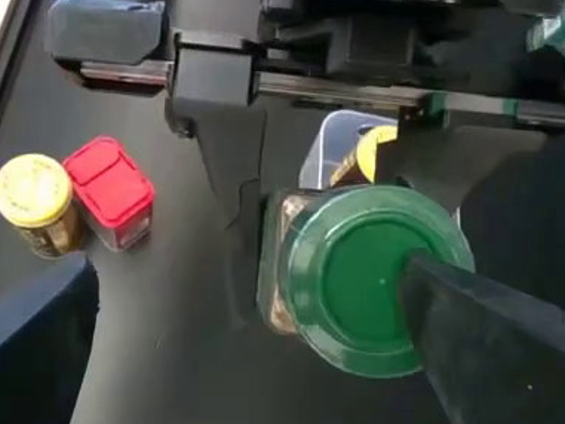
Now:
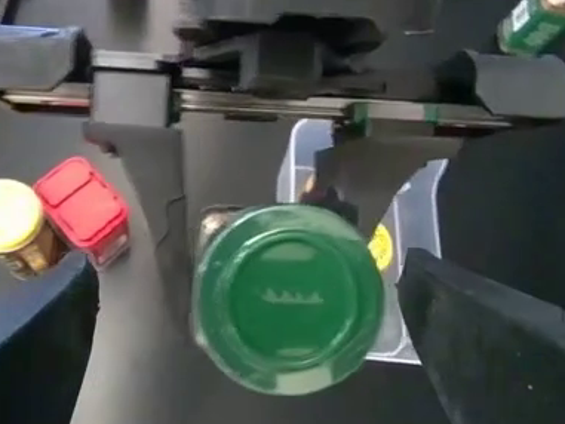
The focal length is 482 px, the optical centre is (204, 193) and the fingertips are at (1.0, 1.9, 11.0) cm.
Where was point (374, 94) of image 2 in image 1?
[450, 85]
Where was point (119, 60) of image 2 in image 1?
[202, 38]
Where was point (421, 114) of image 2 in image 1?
[500, 108]
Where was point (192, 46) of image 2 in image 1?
[274, 28]
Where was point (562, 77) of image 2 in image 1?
out of view
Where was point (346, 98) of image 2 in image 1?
[422, 89]
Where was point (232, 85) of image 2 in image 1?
[311, 69]
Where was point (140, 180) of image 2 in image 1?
[215, 158]
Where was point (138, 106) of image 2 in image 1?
[220, 85]
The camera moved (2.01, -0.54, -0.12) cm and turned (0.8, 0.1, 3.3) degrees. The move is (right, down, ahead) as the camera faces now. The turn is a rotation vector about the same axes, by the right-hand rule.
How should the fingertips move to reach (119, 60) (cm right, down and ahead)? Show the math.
Same point in image 1: (202, 38)
Lens distortion: small
With the camera's turn undone = (202, 38) rotated by (-0.8, -0.1, -3.3) degrees = (192, 46)
Disparity in x = 192 - 119 = 73 px
Pixels from centre = 192 - 204 = -12 px
Depth = (focal length × move right - pixels from centre × move ahead) / disparity = (482 × 2.01 - (-12) × (-0.12)) / 73 = (968.82 - 1.44) / 73 = 967.38 / 73 = 13.3 cm
Right of the camera = (x - centre x) × depth / focal length = (119 - 204) × 13.3 / 482 = -2.3 cm
Down from the camera = (y - centre y) × depth / focal length = (60 - 193) × 13.3 / 482 = -3.7 cm
From the fingertips = (right, down, depth) - fingertips = (-2.3, -3.7, 13.3) - (1.0, 1.9, 11.0) = (-3.3, -5.6, 2.3) cm
Between the fingers? no
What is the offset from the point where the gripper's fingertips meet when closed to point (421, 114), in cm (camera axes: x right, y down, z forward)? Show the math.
Same point in image 1: (500, 108)
Lens distortion: small
With the camera's turn undone = (500, 108) rotated by (-0.8, -0.1, -3.3) degrees = (493, 98)
Disparity in x = 493 - 421 = 72 px
Pixels from centre = 493 - 204 = 289 px
Depth = (focal length × move right - pixels from centre × move ahead) / disparity = (482 × 2.01 - 289 × (-0.12)) / 72 = (968.82 - (-34.68)) / 72 = 1003.5 / 72 = 13.9 cm
Right of the camera = (x - centre x) × depth / focal length = (421 - 204) × 13.9 / 482 = 6.3 cm
Down from the camera = (y - centre y) × depth / focal length = (114 - 193) × 13.9 / 482 = -2.3 cm
From the fingertips = (right, down, depth) - fingertips = (6.3, -2.3, 13.9) - (1.0, 1.9, 11.0) = (5.3, -4.2, 2.9) cm
Between the fingers? no
